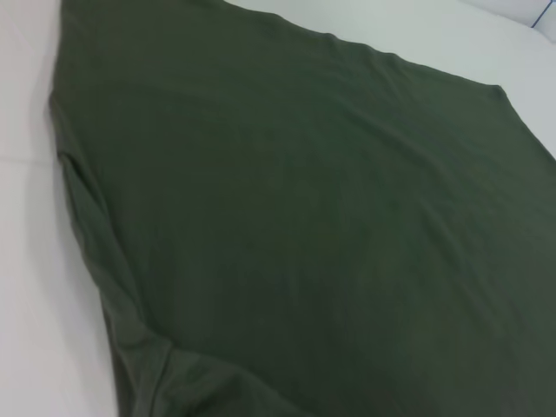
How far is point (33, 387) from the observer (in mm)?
206

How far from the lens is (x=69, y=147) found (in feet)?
0.998

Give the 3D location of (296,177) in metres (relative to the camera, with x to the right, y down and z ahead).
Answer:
(0.017, -0.024, 0.372)

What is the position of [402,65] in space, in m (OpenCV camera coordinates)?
(0.146, -0.164, 0.599)

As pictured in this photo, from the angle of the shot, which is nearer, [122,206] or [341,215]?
[122,206]

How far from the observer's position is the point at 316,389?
25.4 cm

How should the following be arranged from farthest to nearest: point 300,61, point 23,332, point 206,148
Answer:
point 300,61 → point 206,148 → point 23,332

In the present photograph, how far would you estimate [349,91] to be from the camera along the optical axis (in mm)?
498

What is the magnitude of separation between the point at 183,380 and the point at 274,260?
0.097 m

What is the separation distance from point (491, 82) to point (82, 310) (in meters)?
0.615

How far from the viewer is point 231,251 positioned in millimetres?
297

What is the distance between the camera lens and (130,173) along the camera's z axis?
31.0 cm

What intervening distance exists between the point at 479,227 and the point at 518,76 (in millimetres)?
426

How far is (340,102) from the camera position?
0.475 metres

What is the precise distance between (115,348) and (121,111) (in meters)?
0.173

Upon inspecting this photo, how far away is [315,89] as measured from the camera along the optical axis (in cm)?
47.6

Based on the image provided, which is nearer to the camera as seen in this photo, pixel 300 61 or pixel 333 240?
pixel 333 240

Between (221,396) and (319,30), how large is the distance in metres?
0.458

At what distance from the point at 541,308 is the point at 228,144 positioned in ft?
0.809

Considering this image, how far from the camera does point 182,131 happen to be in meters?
0.357

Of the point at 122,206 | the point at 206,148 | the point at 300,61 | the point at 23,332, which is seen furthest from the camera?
the point at 300,61

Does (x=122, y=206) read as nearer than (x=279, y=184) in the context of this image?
Yes

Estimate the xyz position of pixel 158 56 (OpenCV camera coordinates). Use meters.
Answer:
(-0.088, -0.120, 0.412)
